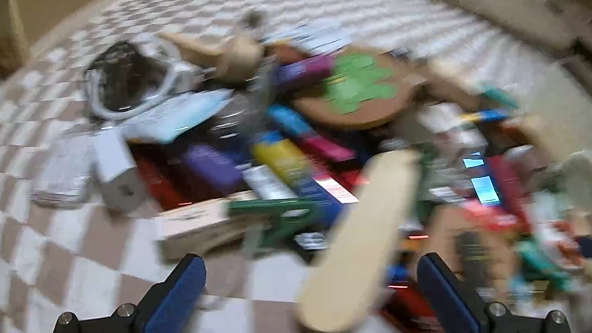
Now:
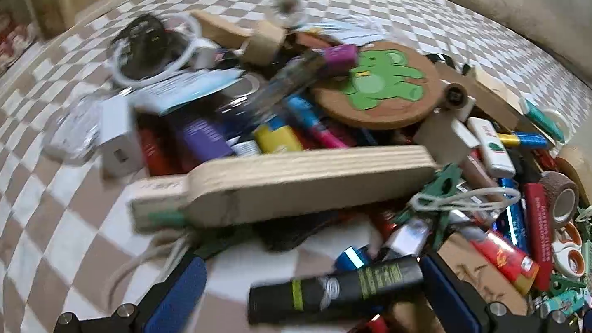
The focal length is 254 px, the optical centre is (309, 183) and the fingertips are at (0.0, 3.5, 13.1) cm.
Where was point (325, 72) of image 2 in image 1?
[305, 83]
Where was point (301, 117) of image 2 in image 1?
[289, 127]
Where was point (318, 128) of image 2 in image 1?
[308, 136]
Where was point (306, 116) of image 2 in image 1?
[293, 125]
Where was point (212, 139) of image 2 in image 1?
[218, 161]
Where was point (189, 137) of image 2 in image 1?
[192, 162]
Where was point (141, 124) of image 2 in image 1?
[136, 155]
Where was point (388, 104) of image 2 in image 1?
[367, 106]
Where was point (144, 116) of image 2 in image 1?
[137, 147]
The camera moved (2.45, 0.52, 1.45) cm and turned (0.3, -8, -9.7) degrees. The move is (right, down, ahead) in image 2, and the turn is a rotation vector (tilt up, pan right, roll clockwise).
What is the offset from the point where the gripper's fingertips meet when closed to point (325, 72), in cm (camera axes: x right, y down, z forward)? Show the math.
Match in image 1: (305, 83)
Lens distortion: small
Without the rotation = (305, 83) rotated by (-0.3, 8, 9.7) degrees = (357, 87)
Shift in x = 357 − 325 = 32 px
Pixels from centre = 357 − 309 = 48 px
Depth = (focal length × move right − pixels from centre × move ahead) ÷ shift = (254 × 2.45 − 48 × 1.45) ÷ 32 = (622.3 − 69.6) ÷ 32 = 552.7 ÷ 32 = 17.3 cm
Right of the camera ≈ 1.2 cm
Down from the camera ≈ -8.1 cm
From the fingertips = (right, down, depth) − fingertips = (1.2, -8.1, 17.3) − (0.0, 3.5, 13.1) = (1.2, -11.6, 4.2) cm
Between the fingers? no
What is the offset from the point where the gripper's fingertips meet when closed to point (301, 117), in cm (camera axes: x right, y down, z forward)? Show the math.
Match in image 1: (289, 127)
Lens distortion: small
Without the rotation = (289, 127) rotated by (-0.3, 8, 9.7) degrees = (334, 129)
Shift in x = 334 − 301 = 33 px
Pixels from centre = 334 − 309 = 25 px
Depth = (focal length × move right − pixels from centre × move ahead) ÷ shift = (254 × 2.45 − 25 × 1.45) ÷ 33 = (622.3 − 36.25) ÷ 33 = 586.05 ÷ 33 = 17.8 cm
Right of the camera ≈ -0.6 cm
Down from the camera ≈ -4.8 cm
From the fingertips = (right, down, depth) − fingertips = (-0.6, -4.8, 17.8) − (0.0, 3.5, 13.1) = (-0.6, -8.3, 4.7) cm
Between the fingers? no
